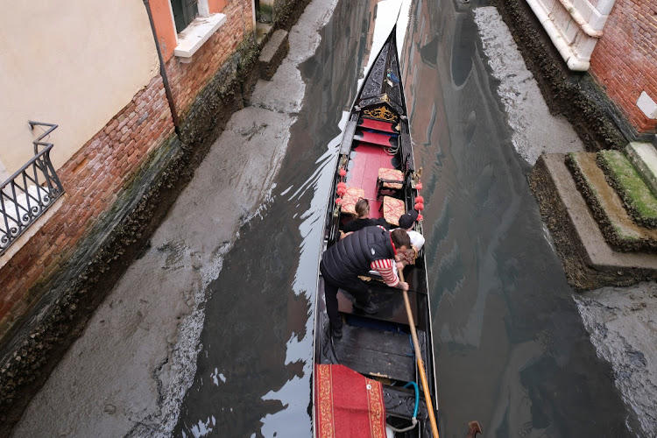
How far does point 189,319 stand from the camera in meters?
3.84

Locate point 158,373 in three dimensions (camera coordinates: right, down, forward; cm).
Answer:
(-137, 124, 344)

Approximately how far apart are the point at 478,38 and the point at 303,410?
8550mm

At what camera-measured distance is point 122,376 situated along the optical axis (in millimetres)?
3373

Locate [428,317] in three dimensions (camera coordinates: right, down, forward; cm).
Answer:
(80, 79, 342)

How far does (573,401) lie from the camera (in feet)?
11.7

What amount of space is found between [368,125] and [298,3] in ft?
16.3

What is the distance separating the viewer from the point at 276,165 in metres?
5.53

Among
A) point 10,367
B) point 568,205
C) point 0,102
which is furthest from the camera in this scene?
point 568,205

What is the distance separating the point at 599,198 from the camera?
4.53 m

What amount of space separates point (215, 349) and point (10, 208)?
189 centimetres

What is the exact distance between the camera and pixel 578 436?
338 centimetres

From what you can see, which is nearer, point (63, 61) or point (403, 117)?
point (63, 61)

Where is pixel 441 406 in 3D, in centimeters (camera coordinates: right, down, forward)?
(92, 152, 346)

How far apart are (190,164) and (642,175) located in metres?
5.02

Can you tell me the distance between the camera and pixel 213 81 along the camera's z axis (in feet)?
17.8

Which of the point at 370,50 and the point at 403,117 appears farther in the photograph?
the point at 370,50

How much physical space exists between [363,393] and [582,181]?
3.62 metres

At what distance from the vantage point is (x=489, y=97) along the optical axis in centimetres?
726

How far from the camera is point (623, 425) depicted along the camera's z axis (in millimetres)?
3434

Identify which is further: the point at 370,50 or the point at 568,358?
the point at 370,50

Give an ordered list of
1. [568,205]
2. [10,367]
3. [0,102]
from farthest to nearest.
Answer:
[568,205] > [10,367] > [0,102]

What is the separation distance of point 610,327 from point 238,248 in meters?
3.67
